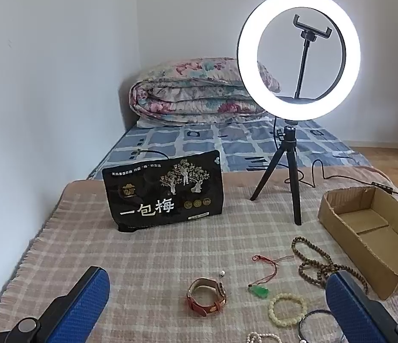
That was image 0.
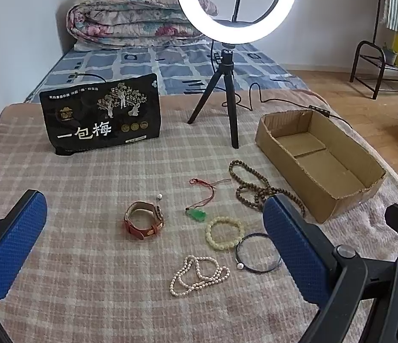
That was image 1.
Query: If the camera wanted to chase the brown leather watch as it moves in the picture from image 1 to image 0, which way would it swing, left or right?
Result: right
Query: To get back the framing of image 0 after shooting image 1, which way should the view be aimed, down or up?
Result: up
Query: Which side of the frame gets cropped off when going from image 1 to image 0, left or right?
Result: right
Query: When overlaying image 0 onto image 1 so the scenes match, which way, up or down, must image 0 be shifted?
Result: up
